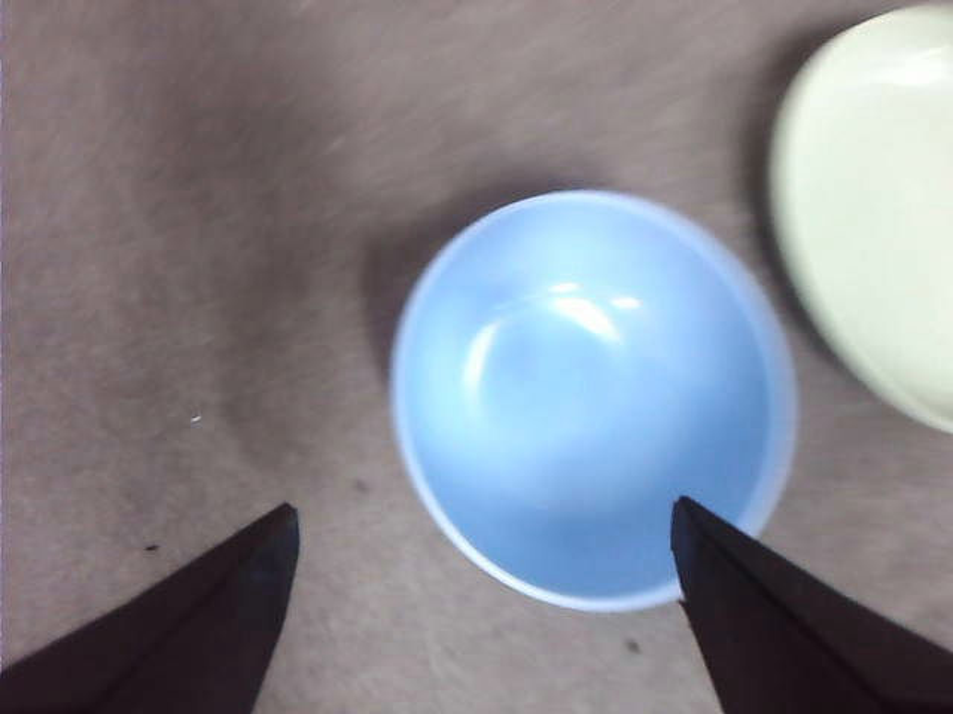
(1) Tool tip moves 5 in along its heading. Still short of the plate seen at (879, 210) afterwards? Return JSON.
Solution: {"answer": true}
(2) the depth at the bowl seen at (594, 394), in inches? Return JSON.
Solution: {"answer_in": 10.6}
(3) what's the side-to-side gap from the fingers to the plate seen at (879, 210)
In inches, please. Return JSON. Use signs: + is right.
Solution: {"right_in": 7.0}
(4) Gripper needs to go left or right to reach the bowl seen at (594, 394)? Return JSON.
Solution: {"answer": "right"}
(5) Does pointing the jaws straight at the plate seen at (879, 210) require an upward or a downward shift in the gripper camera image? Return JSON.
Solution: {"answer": "up"}
